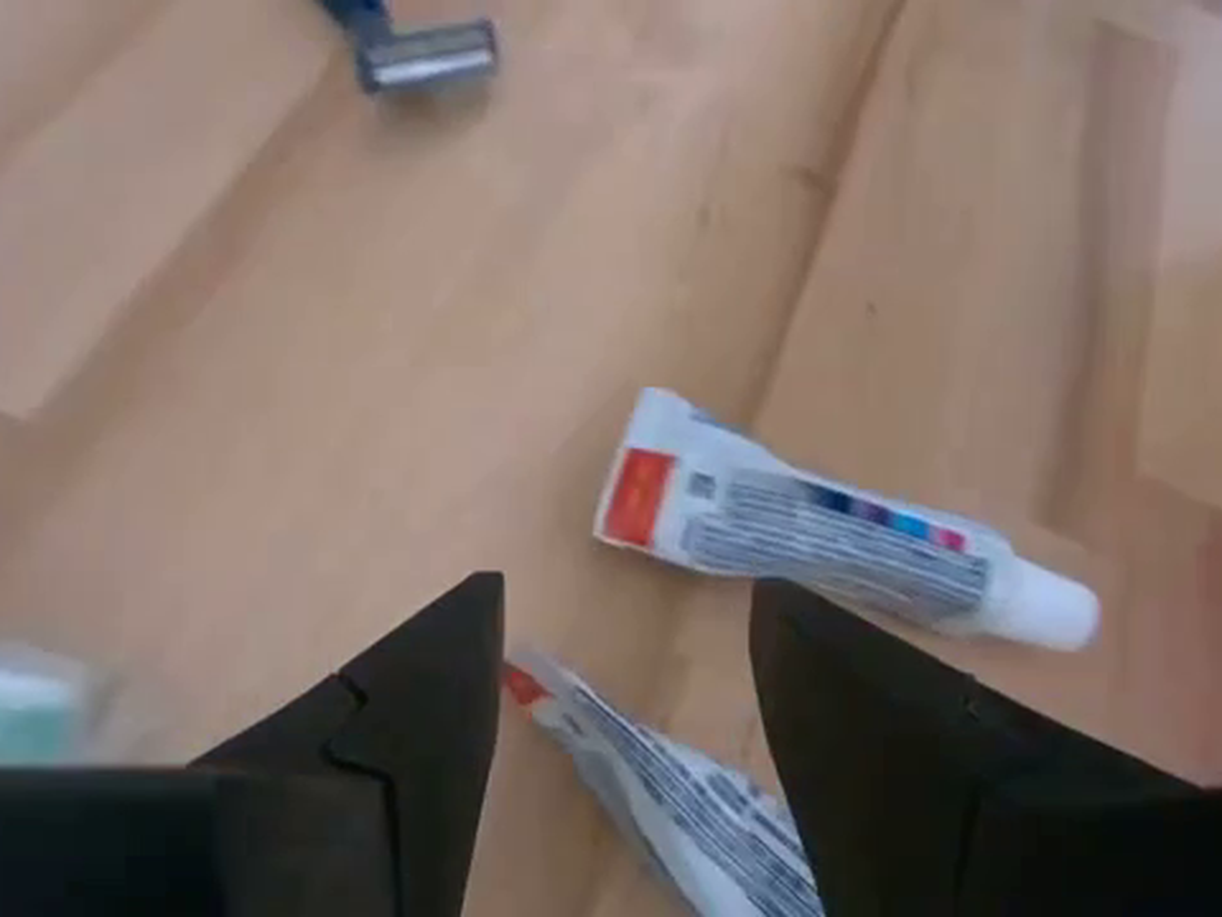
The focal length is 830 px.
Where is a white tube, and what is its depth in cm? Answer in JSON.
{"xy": [711, 505], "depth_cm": 16.2}
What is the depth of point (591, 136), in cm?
21.8
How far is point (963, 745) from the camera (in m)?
0.064
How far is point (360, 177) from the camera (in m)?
0.201
